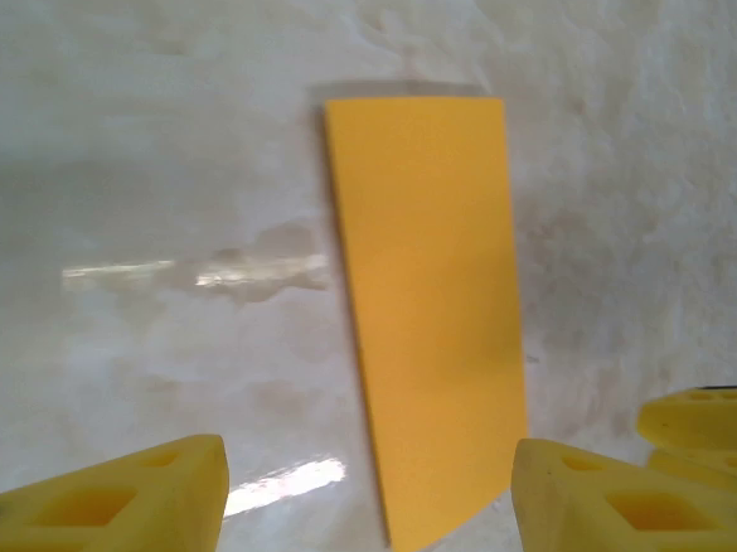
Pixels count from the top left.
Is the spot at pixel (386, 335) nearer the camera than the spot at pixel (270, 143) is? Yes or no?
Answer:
no
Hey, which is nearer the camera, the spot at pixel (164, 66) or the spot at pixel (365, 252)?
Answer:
the spot at pixel (164, 66)
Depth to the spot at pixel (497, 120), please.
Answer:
248 mm
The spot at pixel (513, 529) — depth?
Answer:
269 mm
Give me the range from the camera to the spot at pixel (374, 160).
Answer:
205 mm
